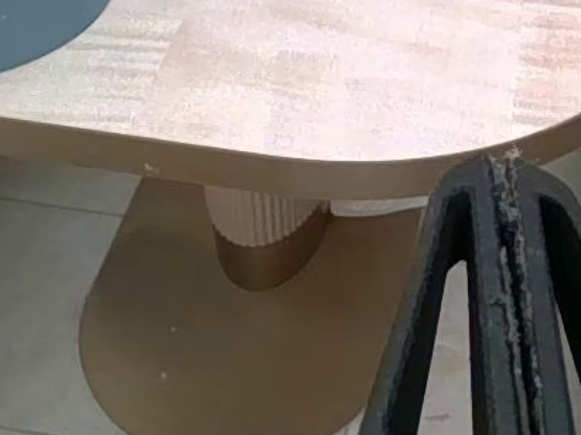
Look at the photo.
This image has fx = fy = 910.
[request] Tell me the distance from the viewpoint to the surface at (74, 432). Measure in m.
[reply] 1.057
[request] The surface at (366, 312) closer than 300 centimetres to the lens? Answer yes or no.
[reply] Yes.
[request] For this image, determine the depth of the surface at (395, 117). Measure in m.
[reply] 0.324
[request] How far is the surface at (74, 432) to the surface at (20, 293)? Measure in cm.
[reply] 21.7
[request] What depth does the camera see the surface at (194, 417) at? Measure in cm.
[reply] 106.1
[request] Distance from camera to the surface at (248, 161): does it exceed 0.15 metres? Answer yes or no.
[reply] Yes.
